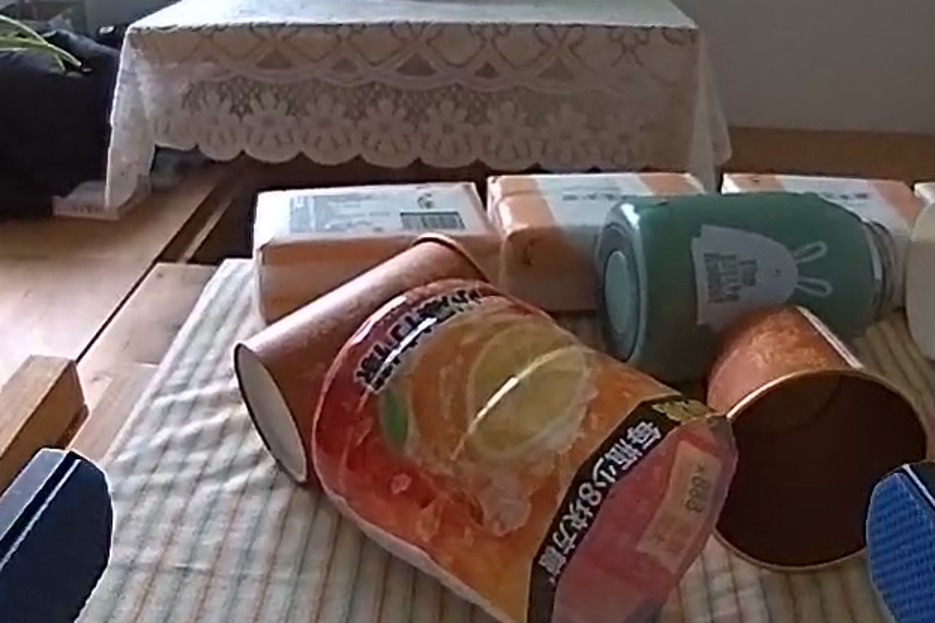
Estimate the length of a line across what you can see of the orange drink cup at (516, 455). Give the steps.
Physical size ≈ 7.4 cm
Opposite edges: (436, 578), (589, 346)
Apparent size = sqrt((589 - 436)^2 + (578 - 346)^2) = 278 px
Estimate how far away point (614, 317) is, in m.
0.375
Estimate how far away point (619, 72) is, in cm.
107.8
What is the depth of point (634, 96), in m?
1.084
